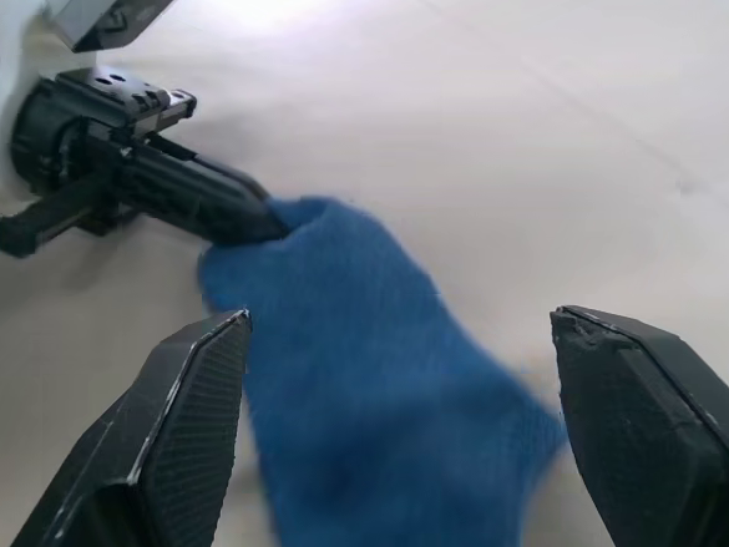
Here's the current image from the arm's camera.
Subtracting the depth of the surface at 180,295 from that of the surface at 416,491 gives -5 centimetres.
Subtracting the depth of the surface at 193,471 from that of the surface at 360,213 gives 14 centimetres.
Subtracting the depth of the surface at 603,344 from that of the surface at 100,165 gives 11 centimetres.
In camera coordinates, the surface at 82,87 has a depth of 19 centimetres.
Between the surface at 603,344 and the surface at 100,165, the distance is 19 centimetres.
